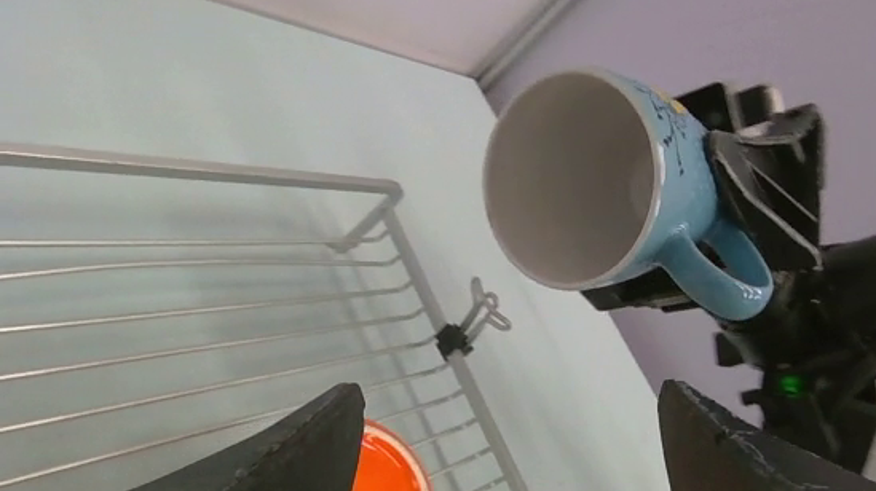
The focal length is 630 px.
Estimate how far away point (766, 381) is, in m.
0.39
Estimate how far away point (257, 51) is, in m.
0.58
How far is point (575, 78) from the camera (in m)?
0.23
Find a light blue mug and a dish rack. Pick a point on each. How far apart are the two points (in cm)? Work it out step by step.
Light blue mug: at (600, 188), depth ≈ 27.5 cm
Dish rack: at (189, 297), depth ≈ 40.3 cm
Gap in the image plane ≈ 25.4 cm
Depth gap = 40.3 - 27.5 = 12.8 cm
Distance = √(gap in the image plane² + depth gap²) = √(25.4² + 12.8²) = 28.4 cm
